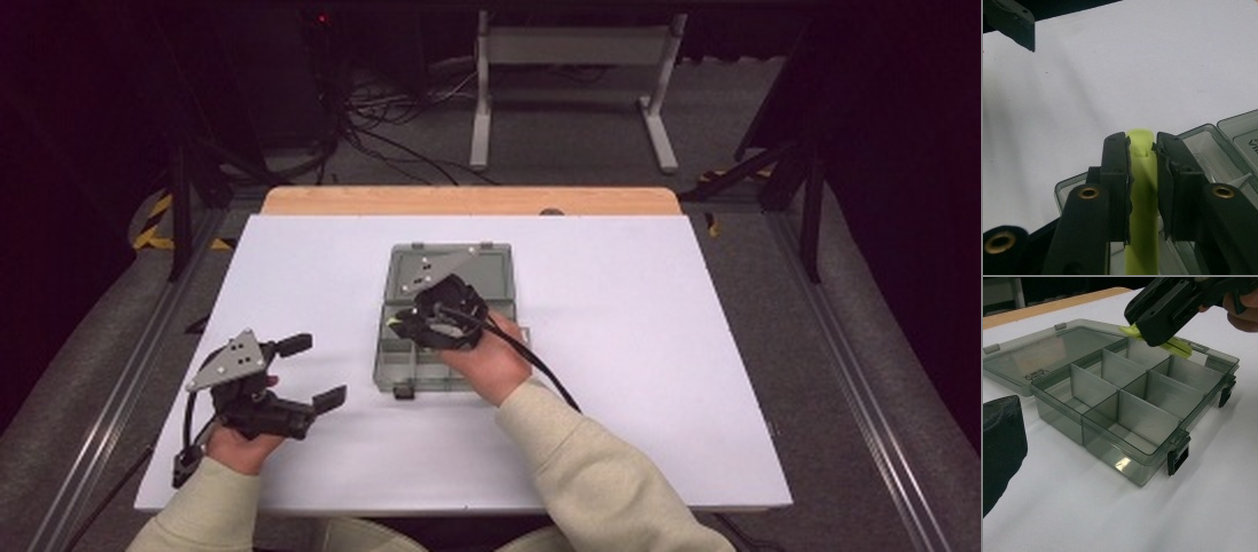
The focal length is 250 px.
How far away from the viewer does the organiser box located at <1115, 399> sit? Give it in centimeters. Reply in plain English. Close to 22.5 cm.
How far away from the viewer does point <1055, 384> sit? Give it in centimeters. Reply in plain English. Close to 24.5 cm.
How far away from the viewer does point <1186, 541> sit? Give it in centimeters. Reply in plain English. Close to 16.7 cm.
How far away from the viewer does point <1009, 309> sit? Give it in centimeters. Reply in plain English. Close to 171.0 cm.
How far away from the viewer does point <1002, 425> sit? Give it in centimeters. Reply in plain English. Close to 7.3 cm.
